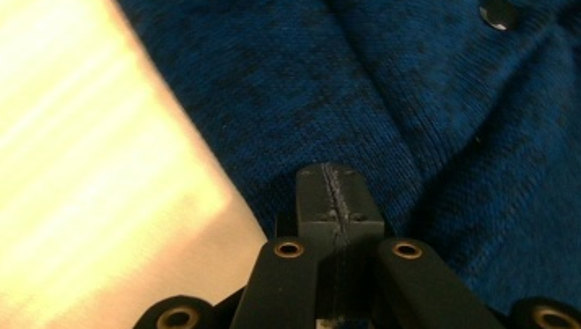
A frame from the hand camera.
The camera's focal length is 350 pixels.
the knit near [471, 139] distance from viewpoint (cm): 9.9
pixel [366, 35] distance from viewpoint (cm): 10.1
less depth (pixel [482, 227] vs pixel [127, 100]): pixel [482, 227]
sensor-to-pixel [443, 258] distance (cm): 9.2
